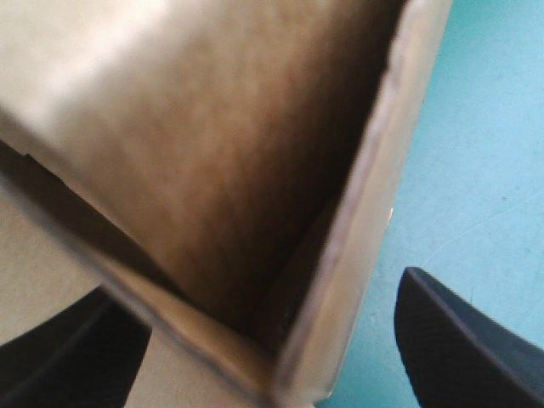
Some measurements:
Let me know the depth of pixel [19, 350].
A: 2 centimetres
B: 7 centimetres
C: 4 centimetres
B
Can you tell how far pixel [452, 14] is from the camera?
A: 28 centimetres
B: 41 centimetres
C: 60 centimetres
A
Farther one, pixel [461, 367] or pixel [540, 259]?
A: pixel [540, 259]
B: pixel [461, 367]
A
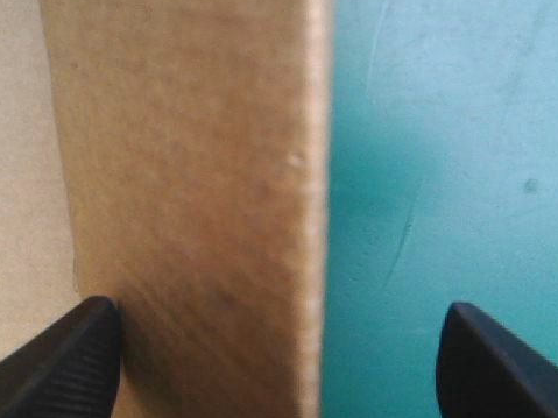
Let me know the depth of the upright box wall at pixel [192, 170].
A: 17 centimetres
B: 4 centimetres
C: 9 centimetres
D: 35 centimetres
C
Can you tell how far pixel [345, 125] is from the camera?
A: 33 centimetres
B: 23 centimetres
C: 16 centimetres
C
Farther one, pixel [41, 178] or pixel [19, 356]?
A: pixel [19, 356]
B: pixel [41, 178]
B
